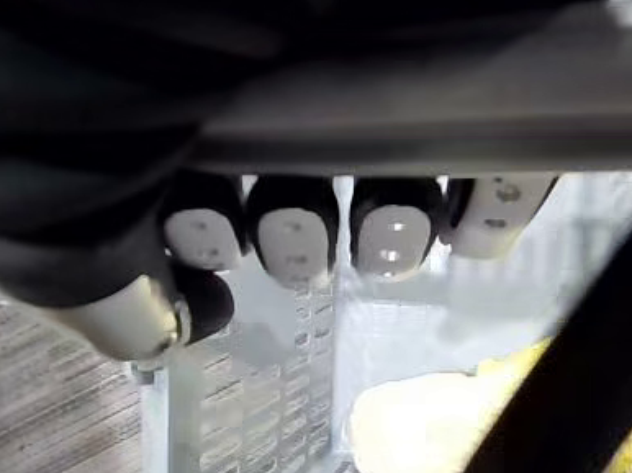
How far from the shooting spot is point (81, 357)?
744 millimetres

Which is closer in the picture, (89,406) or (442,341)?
(442,341)

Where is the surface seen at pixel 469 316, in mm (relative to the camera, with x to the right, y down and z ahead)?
(111, 58, 355)

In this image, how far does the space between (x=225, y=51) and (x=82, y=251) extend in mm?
33

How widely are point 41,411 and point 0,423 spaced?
0.227 feet

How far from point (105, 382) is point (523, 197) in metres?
0.757

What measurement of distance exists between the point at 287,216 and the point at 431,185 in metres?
0.025

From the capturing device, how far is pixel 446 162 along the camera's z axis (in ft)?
0.228

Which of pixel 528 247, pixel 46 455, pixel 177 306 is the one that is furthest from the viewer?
pixel 46 455

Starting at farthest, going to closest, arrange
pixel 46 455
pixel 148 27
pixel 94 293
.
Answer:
1. pixel 46 455
2. pixel 94 293
3. pixel 148 27

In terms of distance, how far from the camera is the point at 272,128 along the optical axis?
0.070 metres

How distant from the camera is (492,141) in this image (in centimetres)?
6.5

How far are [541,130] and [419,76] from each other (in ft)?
0.052

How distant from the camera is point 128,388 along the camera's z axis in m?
0.705

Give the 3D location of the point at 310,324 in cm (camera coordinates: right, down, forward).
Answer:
(-0.4, 5.5, 30.5)

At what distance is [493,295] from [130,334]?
1.010 feet

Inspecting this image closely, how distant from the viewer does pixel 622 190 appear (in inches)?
13.11

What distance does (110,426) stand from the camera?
682 millimetres

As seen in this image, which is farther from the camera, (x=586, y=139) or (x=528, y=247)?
(x=528, y=247)

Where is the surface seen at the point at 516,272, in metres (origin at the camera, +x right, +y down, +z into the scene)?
(0.140, 0.026, 0.349)

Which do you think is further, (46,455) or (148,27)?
(46,455)

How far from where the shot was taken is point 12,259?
66mm

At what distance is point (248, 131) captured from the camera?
0.232ft
